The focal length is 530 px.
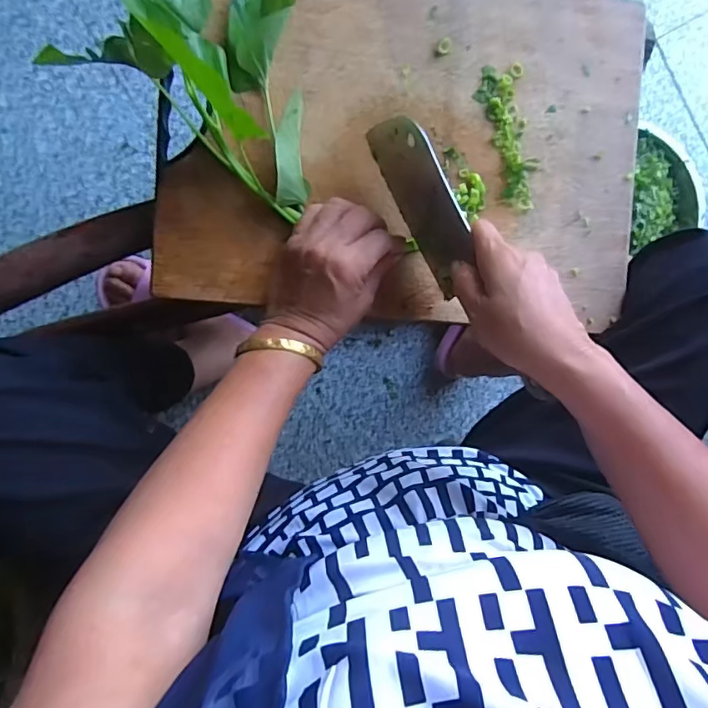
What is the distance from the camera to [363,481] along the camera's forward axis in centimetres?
40.3

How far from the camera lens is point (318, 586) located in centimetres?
28.9

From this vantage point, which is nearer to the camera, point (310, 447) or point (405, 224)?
point (405, 224)

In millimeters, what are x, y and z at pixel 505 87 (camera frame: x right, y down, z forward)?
(130, -223, 446)

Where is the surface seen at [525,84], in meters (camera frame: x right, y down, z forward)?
(0.148, -0.229, 0.449)

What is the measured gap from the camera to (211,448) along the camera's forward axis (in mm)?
319

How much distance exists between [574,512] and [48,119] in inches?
34.48

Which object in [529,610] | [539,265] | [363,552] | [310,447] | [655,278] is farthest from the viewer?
[310,447]

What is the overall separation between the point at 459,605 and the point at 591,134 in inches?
16.75

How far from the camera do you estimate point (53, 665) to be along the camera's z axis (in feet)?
0.745

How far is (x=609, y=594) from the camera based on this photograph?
0.651 ft

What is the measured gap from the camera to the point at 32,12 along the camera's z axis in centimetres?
83.7

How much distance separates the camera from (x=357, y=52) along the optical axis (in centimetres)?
44.1

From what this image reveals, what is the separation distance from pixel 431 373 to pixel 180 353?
0.396 metres

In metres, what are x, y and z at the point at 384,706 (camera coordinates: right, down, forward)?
(0.010, 0.111, 0.163)

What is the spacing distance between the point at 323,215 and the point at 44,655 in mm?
301

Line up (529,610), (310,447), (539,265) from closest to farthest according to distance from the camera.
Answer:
(529,610) < (539,265) < (310,447)

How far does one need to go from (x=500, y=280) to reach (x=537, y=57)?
258mm

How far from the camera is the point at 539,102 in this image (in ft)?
1.479

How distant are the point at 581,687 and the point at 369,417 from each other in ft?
2.199

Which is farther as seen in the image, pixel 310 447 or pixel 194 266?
pixel 310 447

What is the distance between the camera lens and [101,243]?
456 millimetres

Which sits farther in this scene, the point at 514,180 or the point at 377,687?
the point at 514,180
